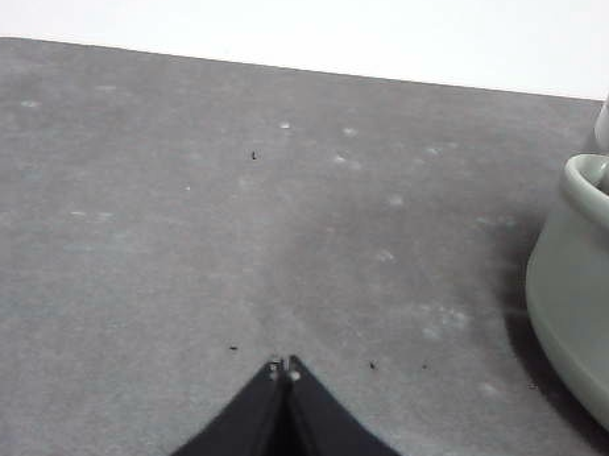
Given the surface at (320, 431) and the surface at (368, 253), the farther one from the lens is the surface at (368, 253).
Judging by eye, the surface at (311, 70) is 765 mm from the camera.
Looking at the surface at (560, 439) and the surface at (363, 284), the camera sits closer to the surface at (560, 439).
Of the pair the surface at (376, 314) and the surface at (426, 390), the one farther out is the surface at (376, 314).
As the crow flies, the surface at (363, 284) to the surface at (426, 390) is 91 mm.
